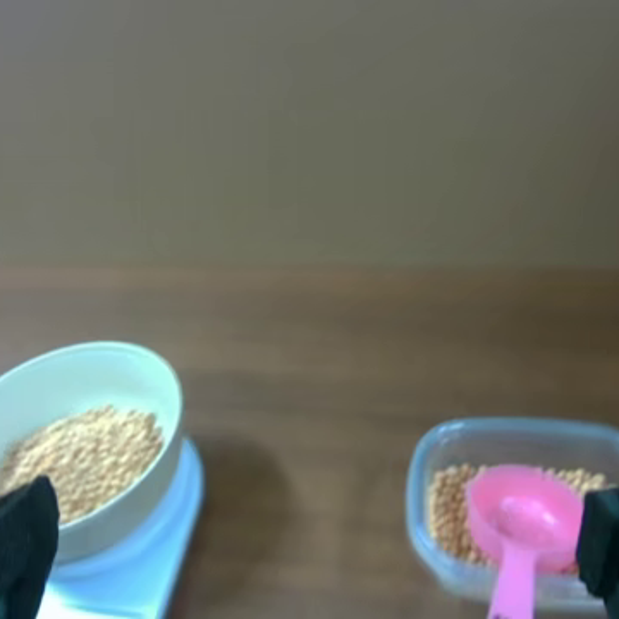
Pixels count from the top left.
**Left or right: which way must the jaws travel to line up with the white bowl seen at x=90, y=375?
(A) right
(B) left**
(B)

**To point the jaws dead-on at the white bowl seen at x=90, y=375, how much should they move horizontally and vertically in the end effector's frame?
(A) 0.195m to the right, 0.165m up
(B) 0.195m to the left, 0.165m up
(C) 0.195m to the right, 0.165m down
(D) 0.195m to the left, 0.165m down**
(D)

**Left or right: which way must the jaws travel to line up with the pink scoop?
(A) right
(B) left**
(A)

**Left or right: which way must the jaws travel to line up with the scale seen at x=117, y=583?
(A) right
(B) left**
(B)

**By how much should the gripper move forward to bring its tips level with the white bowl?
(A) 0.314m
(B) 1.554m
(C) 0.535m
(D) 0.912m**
(A)

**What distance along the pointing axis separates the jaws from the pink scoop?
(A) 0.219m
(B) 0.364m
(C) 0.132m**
(A)

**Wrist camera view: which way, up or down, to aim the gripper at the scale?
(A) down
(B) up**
(A)

